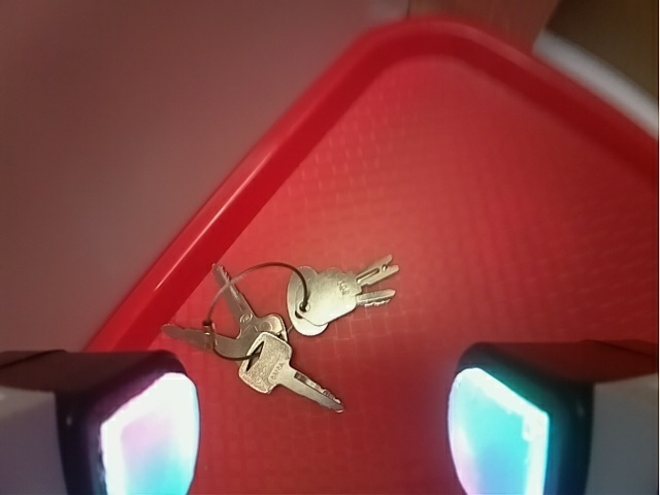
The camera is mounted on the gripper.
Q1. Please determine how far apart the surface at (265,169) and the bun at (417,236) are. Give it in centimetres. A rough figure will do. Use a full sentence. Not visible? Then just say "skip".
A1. skip

